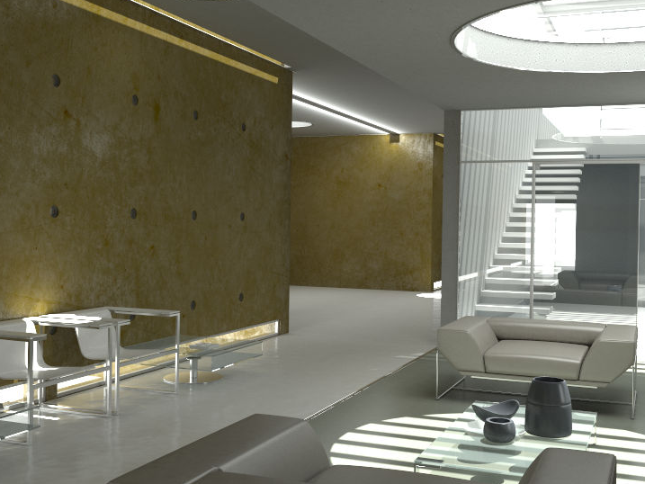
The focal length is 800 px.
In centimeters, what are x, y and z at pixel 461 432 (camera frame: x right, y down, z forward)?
(80, 110, 459)

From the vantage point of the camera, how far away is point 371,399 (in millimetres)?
6319

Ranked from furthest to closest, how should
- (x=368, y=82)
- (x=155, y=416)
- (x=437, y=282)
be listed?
(x=437, y=282)
(x=368, y=82)
(x=155, y=416)

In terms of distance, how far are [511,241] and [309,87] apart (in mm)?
3986

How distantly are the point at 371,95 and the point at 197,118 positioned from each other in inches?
173

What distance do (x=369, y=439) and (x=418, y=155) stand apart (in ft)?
39.1

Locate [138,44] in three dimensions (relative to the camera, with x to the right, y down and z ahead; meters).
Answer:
(-1.63, -1.75, 7.09)

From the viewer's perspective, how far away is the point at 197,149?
8.03 metres

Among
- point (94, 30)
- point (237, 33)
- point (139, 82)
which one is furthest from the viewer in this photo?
point (237, 33)

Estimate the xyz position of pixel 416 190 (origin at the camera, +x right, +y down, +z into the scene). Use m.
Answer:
(1.95, -1.08, 16.58)

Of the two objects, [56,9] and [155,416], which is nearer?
[155,416]

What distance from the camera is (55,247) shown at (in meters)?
6.18

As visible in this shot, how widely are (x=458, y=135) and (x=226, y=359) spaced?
393cm

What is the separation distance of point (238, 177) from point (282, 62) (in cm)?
164

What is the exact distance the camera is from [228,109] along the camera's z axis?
8.57 m

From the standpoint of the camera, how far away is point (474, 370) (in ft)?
20.3

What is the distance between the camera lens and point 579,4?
561cm

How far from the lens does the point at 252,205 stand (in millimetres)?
9135

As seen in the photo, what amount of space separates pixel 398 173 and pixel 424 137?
93 centimetres

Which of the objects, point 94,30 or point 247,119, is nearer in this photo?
point 94,30

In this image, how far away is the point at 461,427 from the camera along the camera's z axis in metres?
4.69

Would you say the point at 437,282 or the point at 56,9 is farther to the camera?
the point at 437,282

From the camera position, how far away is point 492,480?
435 cm
